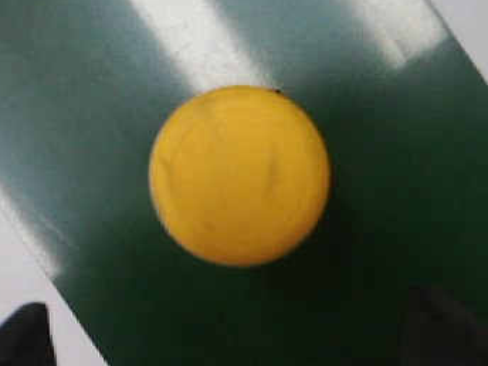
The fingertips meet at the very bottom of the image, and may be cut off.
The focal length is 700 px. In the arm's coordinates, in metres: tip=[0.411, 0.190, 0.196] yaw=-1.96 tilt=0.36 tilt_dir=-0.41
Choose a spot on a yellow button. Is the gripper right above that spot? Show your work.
Yellow button: at (237, 169)
Where the gripper would land: (234, 261)
Offset right in the image ≈ 0.000 m
Offset up in the image ≈ 0.030 m
Image right, in the arm's axes = (cos(yaw), sin(yaw)) = (cos(-1.96), sin(-1.96)) = (-0.379, -0.925)
Image up, in the arm's axes = (-sin(yaw), cos(yaw)) = (0.925, -0.379)
Move = offset right × image right + offset up × image up = 0.000 × (-0.379, -0.925) + 0.030 × (0.925, -0.379) = (0.028, -0.011) m
Target = tip + move = (0.411, 0.190) + (0.028, -0.011) = (0.439, 0.179) m
Length of the move = √(0.028² + (-0.011)²) = 0.030 m
Lined up (within 0.02 m)? 0.030 ≥ 0.02, so no
